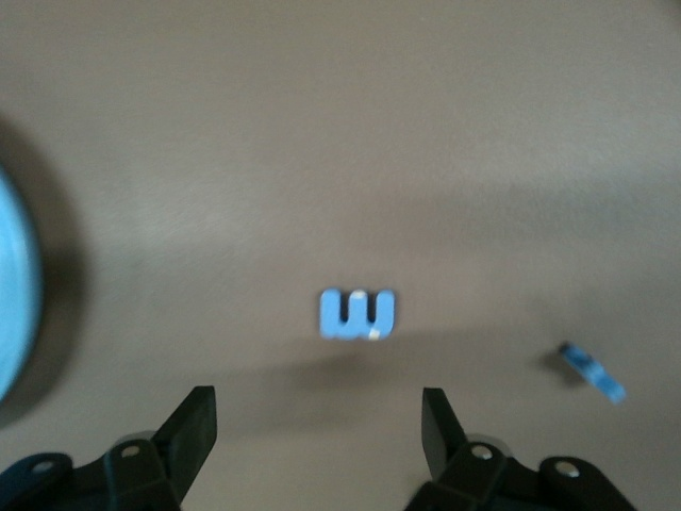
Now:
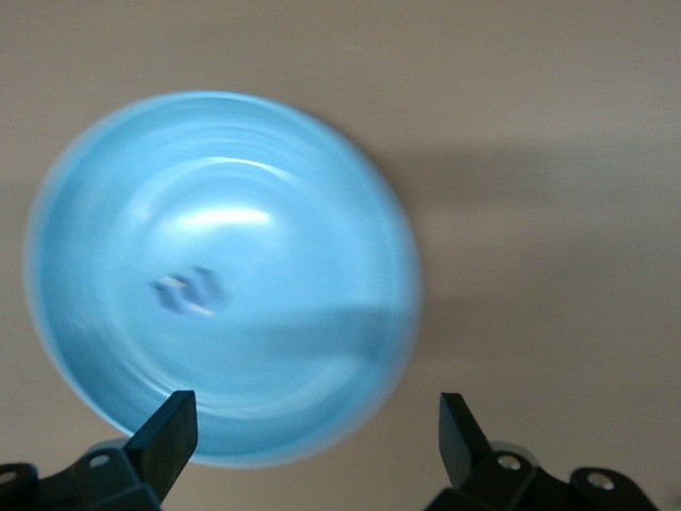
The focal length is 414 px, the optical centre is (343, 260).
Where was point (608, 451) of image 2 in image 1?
[316, 440]
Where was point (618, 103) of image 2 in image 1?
[244, 48]
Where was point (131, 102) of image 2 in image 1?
out of view
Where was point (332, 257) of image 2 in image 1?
out of view
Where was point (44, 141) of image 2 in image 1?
out of view
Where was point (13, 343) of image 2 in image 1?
out of view
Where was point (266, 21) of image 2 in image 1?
out of view
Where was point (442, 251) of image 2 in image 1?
[92, 222]
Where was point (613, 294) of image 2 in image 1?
[282, 255]
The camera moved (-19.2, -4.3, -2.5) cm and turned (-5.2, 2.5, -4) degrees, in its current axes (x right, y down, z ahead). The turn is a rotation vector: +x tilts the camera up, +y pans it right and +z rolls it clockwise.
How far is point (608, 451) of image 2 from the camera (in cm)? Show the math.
In image 1: (316, 440)
Lens distortion: small
Without the rotation = (316, 440) rotated by (5.2, -2.5, 4) degrees = (288, 395)
Shift in x = 288 − 608 = -320 px
Pixels from centre = 288 − 343 = -55 px
Depth = (focal length × move right − pixels from centre × move ahead) / shift = (414 × (-19.2) − (-55) × (-2.5)) / (-320) = (-7948.8 − 137.5) / (-320) = -8086.3 / (-320) = 25.3 cm
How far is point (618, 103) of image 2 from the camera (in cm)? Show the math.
In image 1: (244, 48)
Lens distortion: small
Without the rotation = (244, 48) rotated by (5.2, -2.5, 4) degrees = (236, -12)
Shift in x = 236 − 618 = -382 px
Pixels from centre = 236 − 343 = -107 px
Depth = (focal length × move right − pixels from centre × move ahead) / shift = (414 × (-19.2) − (-107) × (-2.5)) / (-382) = (-7948.8 − 267.5) / (-382) = -8216.3 / (-382) = 21.5 cm
